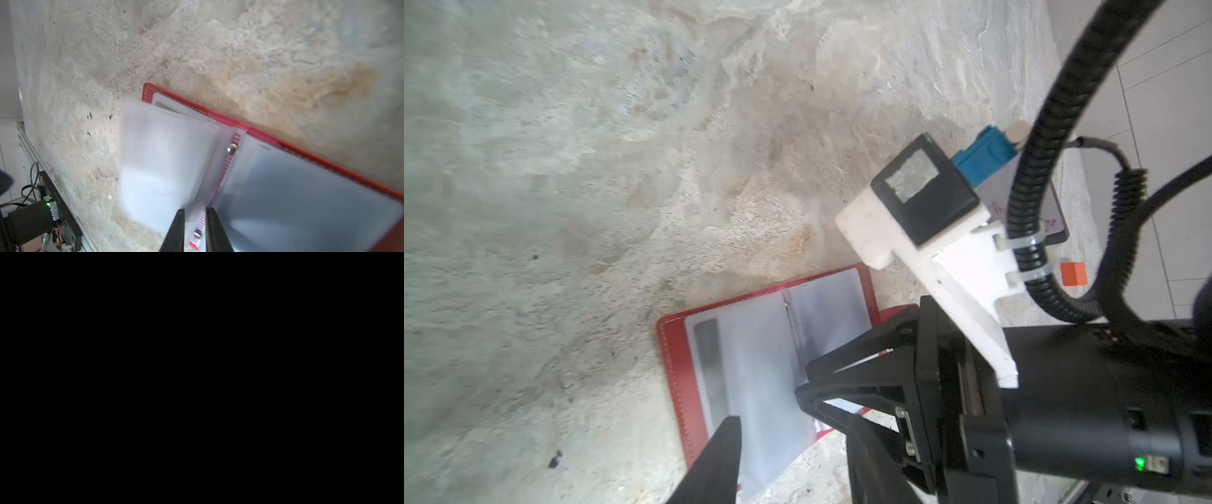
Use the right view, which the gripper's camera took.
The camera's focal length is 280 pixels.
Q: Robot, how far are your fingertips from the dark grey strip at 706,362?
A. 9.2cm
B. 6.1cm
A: A.
